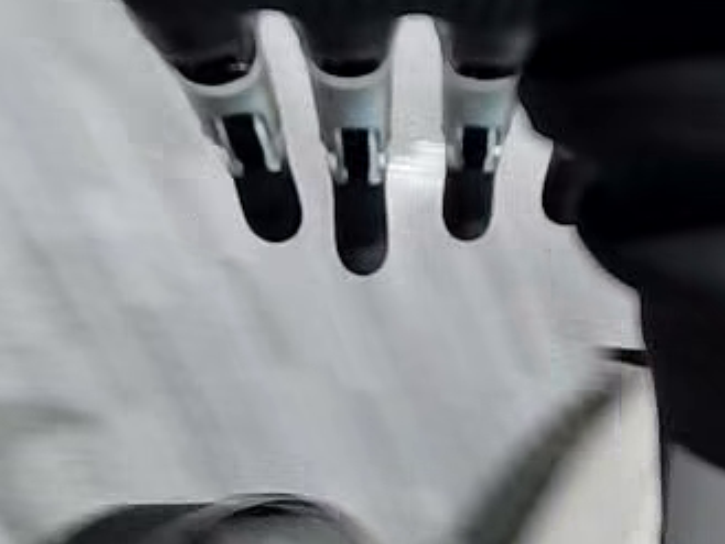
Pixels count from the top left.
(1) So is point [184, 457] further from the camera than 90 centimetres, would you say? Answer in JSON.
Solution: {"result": false}
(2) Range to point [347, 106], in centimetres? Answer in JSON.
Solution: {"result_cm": 15.2}
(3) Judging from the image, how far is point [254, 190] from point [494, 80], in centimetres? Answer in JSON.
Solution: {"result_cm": 6.6}
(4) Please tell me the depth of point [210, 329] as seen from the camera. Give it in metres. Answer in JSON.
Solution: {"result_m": 0.675}
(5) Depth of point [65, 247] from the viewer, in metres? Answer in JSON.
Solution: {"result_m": 0.611}
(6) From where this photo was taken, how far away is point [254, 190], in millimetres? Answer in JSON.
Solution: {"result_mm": 175}
